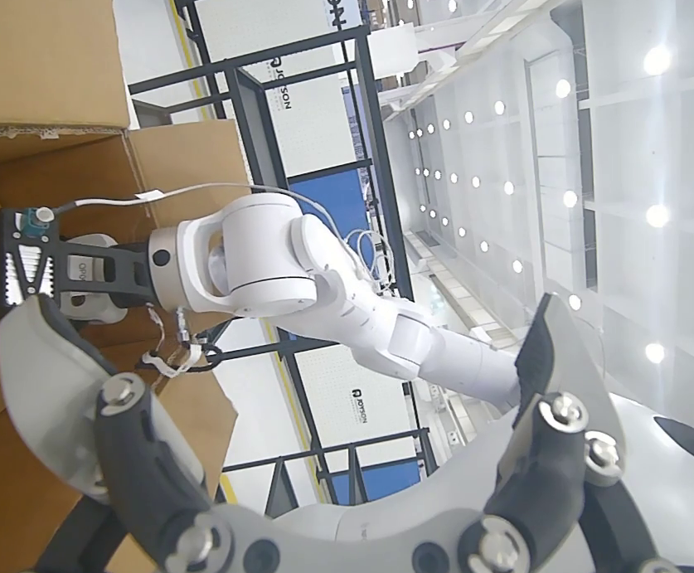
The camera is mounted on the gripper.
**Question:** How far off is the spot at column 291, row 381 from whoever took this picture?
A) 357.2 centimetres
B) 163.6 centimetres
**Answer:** A

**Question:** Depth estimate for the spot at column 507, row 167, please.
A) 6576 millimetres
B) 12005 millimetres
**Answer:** A

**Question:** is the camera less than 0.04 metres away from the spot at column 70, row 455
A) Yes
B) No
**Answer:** B

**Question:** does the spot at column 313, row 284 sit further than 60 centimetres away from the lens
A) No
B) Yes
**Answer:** A

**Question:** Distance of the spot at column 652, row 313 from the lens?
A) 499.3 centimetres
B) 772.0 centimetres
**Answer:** A

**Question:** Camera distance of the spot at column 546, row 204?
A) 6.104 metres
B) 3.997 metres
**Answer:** A

